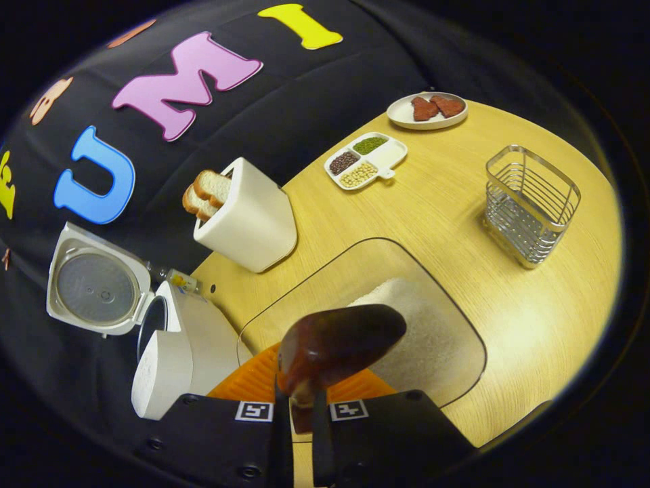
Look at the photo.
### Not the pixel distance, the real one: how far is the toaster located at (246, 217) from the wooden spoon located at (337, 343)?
Close to 11.0 inches.

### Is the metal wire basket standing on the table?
Yes, it is.

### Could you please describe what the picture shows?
A fisheye view shows a gripper holding a dark reddish-brown utensil over a wooden table with a clear container of white grains, an open white appliance, bread in a white holder, dishes of food and a wire basket, with colorful letters on a black cloth behind.

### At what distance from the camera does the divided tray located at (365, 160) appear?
I'd estimate 15.9 inches.

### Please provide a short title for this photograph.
Gripper Above a Kitchen-Themed Tabletop

